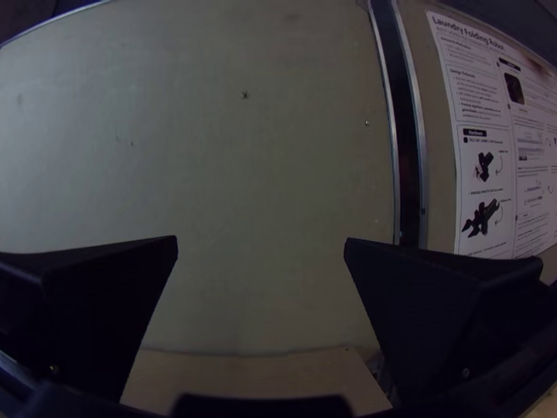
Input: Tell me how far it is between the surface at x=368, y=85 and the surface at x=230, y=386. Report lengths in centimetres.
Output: My estimate is 80 centimetres.
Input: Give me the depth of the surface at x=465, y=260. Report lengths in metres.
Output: Close to 0.06 metres.
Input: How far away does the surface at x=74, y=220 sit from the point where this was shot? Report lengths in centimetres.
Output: 57 centimetres.
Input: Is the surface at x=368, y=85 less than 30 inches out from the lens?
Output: Yes.
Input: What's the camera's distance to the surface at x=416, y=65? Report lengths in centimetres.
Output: Depth: 59 centimetres.
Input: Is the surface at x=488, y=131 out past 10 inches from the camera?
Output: Yes.
